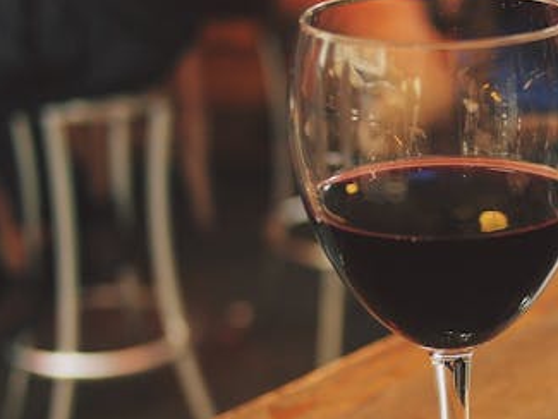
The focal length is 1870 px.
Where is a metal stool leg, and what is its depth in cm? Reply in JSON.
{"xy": [64, 299], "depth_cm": 360.3}
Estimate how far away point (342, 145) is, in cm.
161.7
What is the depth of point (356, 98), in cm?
159.7
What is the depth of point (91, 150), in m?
5.104
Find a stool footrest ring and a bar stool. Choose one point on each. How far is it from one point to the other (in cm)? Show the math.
Stool footrest ring: pixel (93, 361), depth ≈ 382.3 cm
Bar stool: pixel (67, 268), depth ≈ 356.6 cm
Difference in the image plane ≈ 19.4 cm
Depth difference = 382.3 − 356.6 = 25.7 cm
Distance = √(difference in the image plane² + depth difference²) = √(19.4² + 25.7²) = 32.2 cm
